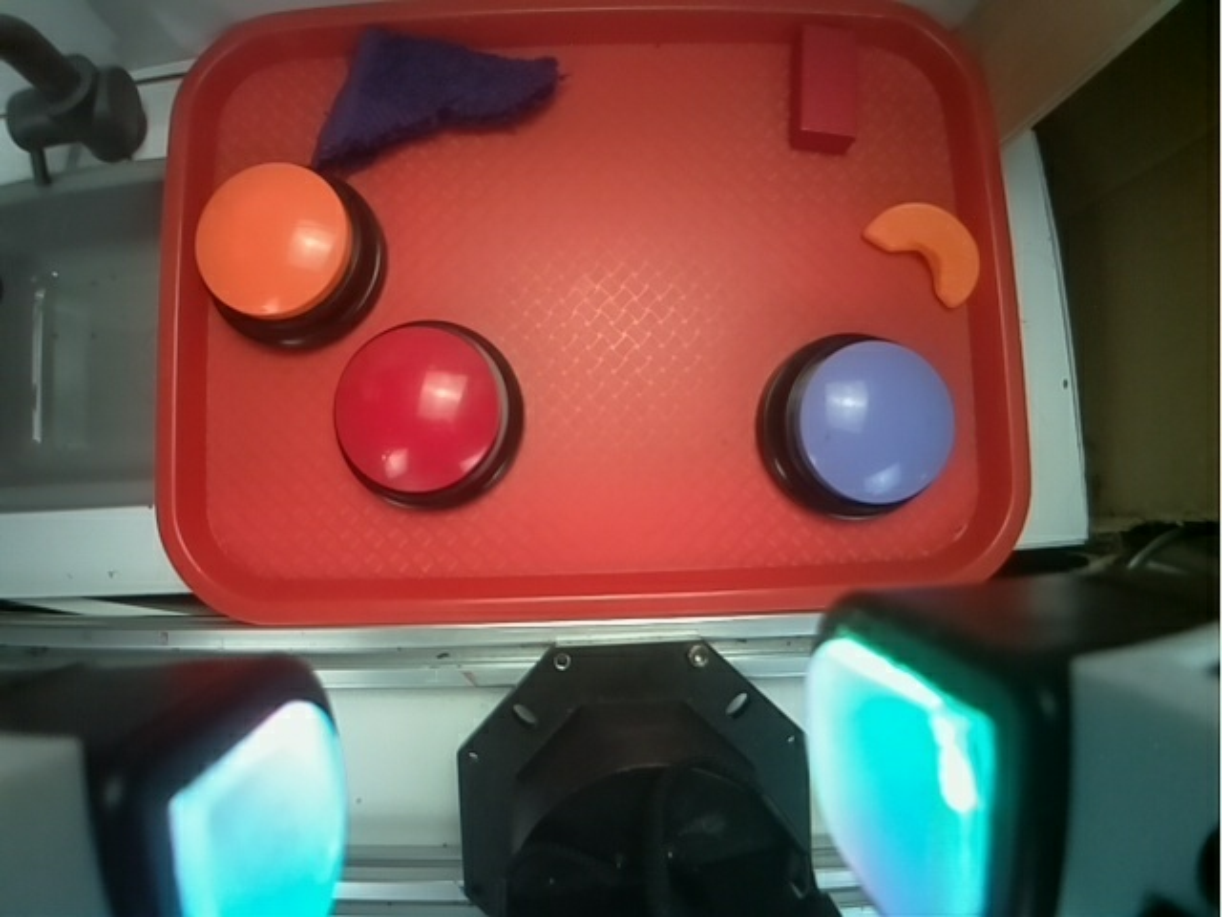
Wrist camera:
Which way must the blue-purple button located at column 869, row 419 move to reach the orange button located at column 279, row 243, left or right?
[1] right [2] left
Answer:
2
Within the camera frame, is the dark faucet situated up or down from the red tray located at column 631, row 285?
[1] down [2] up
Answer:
2
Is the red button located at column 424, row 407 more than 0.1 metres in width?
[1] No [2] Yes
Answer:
1
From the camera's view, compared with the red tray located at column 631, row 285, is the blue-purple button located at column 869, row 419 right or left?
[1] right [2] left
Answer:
1
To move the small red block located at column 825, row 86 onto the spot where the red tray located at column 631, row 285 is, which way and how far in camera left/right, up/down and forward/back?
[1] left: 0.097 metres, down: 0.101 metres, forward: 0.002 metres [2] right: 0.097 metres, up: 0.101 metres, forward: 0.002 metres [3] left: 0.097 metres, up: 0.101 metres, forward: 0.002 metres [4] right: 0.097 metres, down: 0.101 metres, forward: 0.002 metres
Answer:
1
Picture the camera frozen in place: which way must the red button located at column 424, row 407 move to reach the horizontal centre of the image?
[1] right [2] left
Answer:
1
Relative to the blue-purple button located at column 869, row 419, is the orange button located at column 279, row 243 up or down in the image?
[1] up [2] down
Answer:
1
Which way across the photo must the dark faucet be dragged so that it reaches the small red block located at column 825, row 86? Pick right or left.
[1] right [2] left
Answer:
1
